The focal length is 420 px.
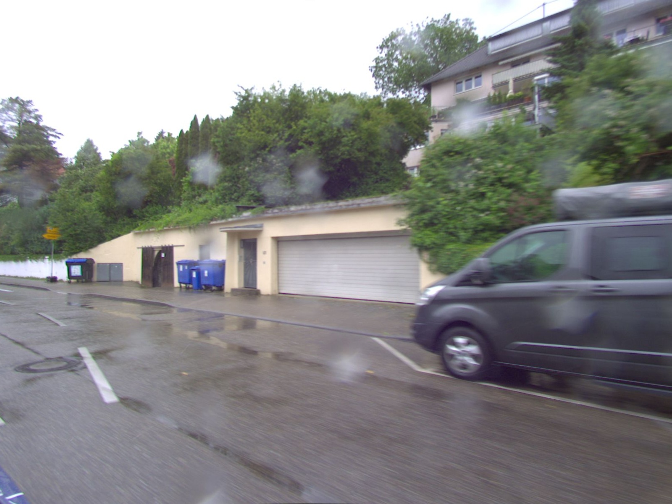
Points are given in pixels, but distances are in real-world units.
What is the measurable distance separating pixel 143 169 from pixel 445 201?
22168 mm

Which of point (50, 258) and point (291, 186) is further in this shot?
point (50, 258)

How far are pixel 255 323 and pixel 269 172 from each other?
989cm

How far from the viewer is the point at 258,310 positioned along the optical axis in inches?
542

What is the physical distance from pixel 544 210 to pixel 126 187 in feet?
79.9

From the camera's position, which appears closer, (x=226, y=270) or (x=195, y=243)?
(x=226, y=270)

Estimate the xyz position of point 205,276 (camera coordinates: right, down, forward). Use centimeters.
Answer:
(-564, 102, 1784)

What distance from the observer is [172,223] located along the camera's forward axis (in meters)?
22.6

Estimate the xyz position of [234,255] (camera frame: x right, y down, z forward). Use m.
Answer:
(-4.24, 0.15, 17.20)

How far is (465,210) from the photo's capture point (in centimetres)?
992

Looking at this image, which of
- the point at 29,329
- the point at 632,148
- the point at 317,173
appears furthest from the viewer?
the point at 317,173

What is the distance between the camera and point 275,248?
16.1 metres

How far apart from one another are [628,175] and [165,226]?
2062cm

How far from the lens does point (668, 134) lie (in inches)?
321

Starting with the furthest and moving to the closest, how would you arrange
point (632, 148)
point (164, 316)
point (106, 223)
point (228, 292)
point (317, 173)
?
point (106, 223) > point (317, 173) > point (228, 292) > point (164, 316) > point (632, 148)

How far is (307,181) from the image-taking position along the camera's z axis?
66.4ft

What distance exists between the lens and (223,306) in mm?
14832

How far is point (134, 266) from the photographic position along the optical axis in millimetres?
25374

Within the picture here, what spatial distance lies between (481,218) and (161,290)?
1810 cm

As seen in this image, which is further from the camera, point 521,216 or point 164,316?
point 164,316

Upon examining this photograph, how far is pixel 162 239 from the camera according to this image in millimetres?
22500

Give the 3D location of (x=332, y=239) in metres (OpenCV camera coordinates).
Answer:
(-0.14, -0.41, 13.93)

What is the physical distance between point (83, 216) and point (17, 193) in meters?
30.9
